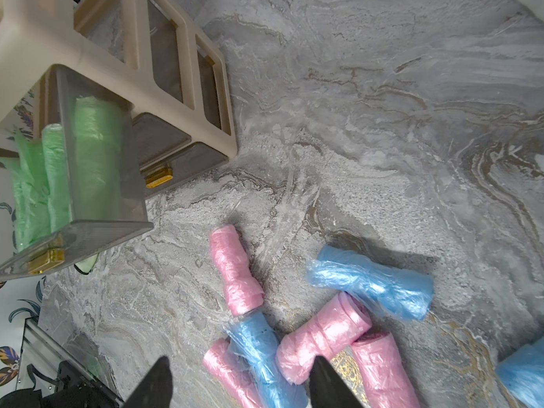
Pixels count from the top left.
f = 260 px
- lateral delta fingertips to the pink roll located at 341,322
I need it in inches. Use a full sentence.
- Centering the tool tip on the pink roll located at 341,322 calls for a sideways translation of 3.6 in to the right.
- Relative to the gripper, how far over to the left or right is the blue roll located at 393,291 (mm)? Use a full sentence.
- The lateral shift required before the jaws line up with the blue roll located at 393,291 is 129 mm to the right.
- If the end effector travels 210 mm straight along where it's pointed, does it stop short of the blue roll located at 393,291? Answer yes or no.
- no
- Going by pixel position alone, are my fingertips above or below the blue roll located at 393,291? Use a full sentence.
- The fingertips appear below the blue roll located at 393,291 in the camera image.
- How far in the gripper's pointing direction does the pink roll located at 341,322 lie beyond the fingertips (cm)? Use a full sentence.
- Looking down the gripper's axis, the fingertips are behind the pink roll located at 341,322 by 11.7 cm.
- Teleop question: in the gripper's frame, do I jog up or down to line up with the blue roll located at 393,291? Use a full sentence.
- To aim directly at the blue roll located at 393,291, the end effector must shift, in its own frame, down.
